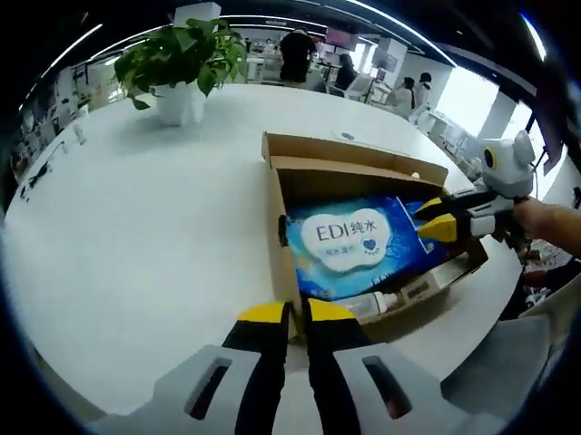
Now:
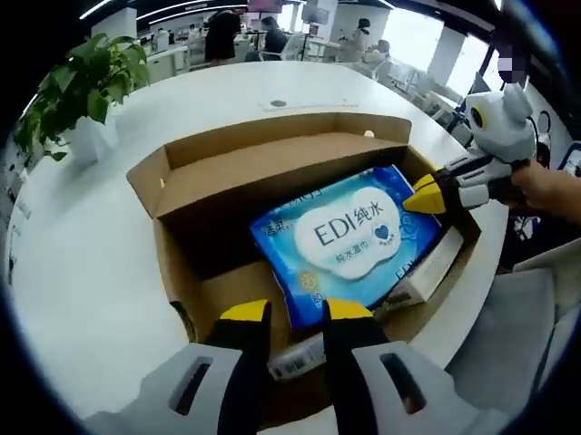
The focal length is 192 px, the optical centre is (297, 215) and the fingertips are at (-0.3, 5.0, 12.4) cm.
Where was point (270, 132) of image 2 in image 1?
[343, 154]
